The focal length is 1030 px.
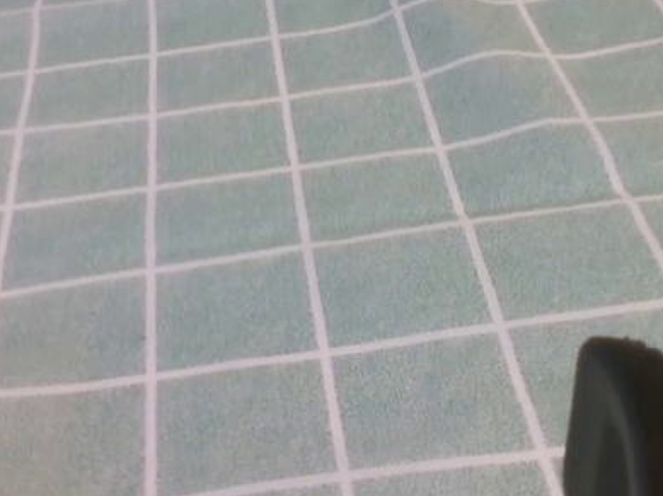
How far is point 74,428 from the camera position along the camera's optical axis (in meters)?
0.270

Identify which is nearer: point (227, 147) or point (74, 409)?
point (74, 409)

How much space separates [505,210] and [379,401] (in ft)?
0.254

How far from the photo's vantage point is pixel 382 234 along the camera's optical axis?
30.9cm

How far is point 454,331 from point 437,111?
0.312ft

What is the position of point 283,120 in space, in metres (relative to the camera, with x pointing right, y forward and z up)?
(-0.016, 0.352, 0.044)

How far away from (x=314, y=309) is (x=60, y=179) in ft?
0.352

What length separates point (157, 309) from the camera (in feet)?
0.972

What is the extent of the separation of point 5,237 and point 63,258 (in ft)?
0.078

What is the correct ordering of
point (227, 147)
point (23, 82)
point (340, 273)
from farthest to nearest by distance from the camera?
point (23, 82) > point (227, 147) > point (340, 273)

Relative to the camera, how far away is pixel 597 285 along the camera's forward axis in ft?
0.940

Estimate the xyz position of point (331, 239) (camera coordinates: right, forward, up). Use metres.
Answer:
(0.000, 0.309, 0.003)

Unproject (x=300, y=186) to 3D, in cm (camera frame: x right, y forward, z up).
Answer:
(-1.0, 32.7, 1.9)

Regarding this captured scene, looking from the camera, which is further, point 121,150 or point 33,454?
point 121,150

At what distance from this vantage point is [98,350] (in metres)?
0.287

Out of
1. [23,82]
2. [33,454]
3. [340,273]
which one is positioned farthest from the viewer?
[23,82]

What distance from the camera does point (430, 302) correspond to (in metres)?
0.288

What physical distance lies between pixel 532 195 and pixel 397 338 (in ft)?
0.220

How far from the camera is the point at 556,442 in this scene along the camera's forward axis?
254mm

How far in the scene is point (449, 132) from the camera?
338mm

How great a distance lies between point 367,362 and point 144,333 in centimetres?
6.4

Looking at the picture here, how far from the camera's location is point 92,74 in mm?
383

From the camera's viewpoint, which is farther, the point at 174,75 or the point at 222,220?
the point at 174,75
